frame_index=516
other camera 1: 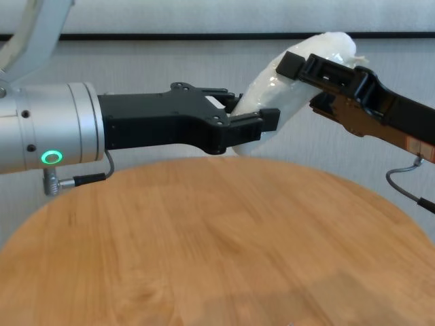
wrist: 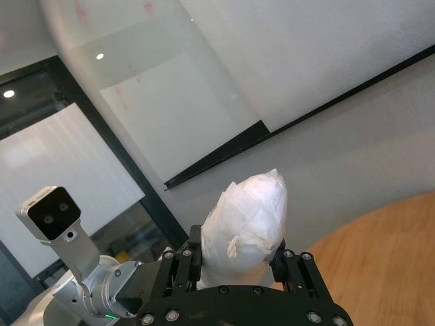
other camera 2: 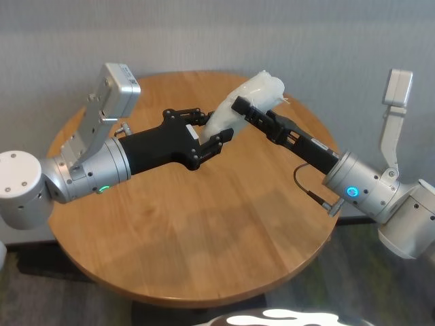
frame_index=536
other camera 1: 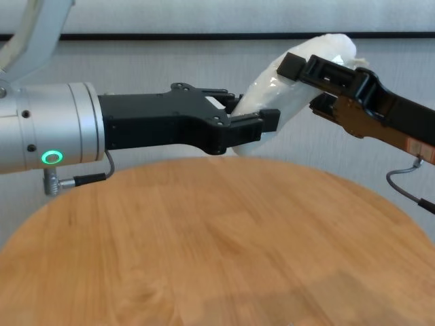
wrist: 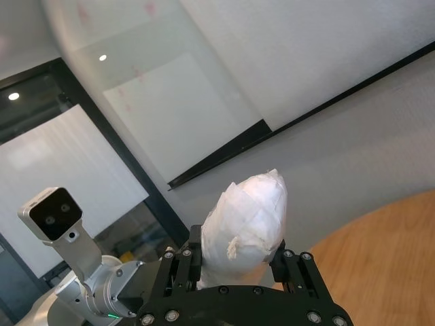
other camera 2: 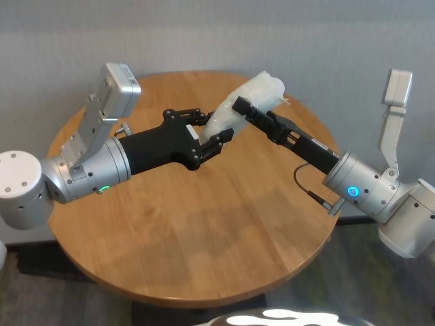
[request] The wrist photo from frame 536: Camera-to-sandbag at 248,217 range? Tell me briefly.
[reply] The camera is 134 mm from the sandbag at 248,217.
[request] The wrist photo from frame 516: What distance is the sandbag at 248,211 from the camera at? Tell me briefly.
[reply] 133 mm or so.
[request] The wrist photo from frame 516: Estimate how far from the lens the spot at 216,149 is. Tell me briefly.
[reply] Roughly 1076 mm.
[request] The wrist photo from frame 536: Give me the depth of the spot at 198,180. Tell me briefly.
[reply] The depth is 1465 mm.
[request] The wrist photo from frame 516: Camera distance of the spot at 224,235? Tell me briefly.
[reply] It's roughly 137 mm from the lens.
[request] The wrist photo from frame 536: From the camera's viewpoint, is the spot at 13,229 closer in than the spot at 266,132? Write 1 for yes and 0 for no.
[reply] 0
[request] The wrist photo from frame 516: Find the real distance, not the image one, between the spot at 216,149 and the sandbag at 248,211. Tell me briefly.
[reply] That's roughly 947 mm.
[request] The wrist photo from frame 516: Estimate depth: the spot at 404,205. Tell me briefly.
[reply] 524 mm from the camera.
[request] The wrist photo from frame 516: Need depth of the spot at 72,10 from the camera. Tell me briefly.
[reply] Somewhere near 1397 mm.
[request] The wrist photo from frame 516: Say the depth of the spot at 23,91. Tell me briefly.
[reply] About 2015 mm from the camera.
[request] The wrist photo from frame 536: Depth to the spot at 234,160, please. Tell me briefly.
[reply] Roughly 1037 mm from the viewpoint.
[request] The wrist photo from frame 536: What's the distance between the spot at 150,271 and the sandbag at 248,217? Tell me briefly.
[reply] Around 183 mm.
